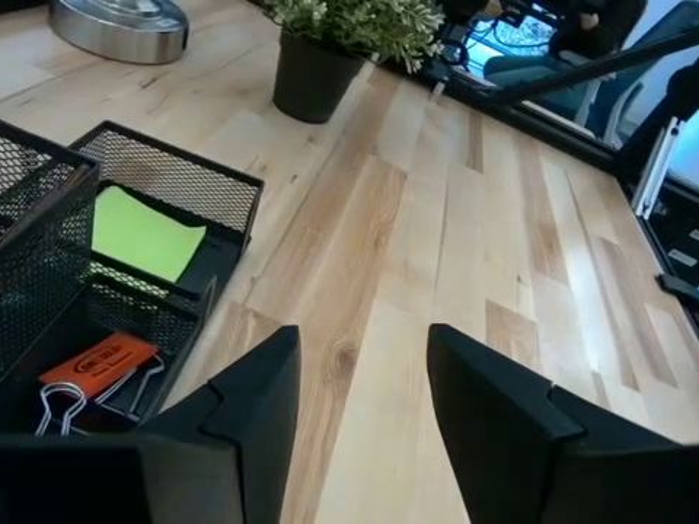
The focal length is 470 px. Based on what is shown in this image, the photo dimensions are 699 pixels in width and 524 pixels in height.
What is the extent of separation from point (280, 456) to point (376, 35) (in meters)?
0.35

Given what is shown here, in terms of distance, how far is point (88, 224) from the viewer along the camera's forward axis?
18.1cm

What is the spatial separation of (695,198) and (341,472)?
0.81m

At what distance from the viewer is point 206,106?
17.03 inches

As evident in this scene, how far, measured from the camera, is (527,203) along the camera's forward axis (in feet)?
1.81

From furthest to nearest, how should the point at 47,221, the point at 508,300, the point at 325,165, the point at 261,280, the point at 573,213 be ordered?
the point at 573,213 → the point at 325,165 → the point at 508,300 → the point at 261,280 → the point at 47,221

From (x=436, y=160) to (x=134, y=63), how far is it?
327mm

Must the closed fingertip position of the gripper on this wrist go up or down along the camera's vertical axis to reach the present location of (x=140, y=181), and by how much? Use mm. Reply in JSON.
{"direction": "up", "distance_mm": 72}

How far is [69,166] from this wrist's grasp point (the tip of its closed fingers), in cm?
13.7

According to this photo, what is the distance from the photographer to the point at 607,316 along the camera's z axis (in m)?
0.43

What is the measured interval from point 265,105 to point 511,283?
0.29 meters

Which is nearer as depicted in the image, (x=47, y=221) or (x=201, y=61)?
(x=47, y=221)

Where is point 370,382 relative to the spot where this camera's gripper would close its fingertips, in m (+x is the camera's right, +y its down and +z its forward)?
(0.008, 0.050, 0.165)

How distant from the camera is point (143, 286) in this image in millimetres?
212

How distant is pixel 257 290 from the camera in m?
0.29

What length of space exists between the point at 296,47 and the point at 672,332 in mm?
442

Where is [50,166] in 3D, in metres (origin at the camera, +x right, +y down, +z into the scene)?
(-0.112, -0.036, 0.171)

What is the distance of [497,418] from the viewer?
0.07 metres

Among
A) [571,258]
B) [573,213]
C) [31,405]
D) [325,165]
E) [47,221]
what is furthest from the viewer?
[573,213]

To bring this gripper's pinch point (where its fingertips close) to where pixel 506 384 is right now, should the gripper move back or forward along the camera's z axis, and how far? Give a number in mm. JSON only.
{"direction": "back", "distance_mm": 35}

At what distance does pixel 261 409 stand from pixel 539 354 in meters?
0.33

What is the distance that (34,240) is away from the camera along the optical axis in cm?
14.4

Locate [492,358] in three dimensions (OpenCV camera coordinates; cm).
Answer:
(2.6, 1.8, 8.7)

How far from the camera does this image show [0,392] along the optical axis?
16.6cm

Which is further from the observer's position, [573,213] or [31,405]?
[573,213]

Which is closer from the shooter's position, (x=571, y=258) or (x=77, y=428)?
(x=77, y=428)

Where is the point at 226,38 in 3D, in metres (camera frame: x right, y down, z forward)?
(-0.151, -0.274, 0.570)
